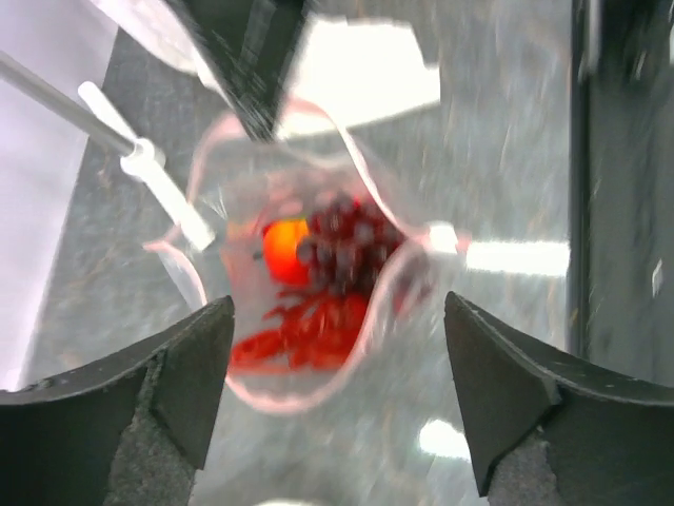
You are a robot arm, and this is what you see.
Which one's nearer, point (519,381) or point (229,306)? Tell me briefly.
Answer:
Looking at point (519,381) and point (229,306), what sits nearer the lens is point (519,381).
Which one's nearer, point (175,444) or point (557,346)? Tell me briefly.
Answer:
Looking at point (175,444) and point (557,346), what sits nearer the lens is point (175,444).
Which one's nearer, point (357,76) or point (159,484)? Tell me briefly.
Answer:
Looking at point (357,76) and point (159,484), what sits nearer the lens is point (159,484).
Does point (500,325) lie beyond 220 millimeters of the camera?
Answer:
No
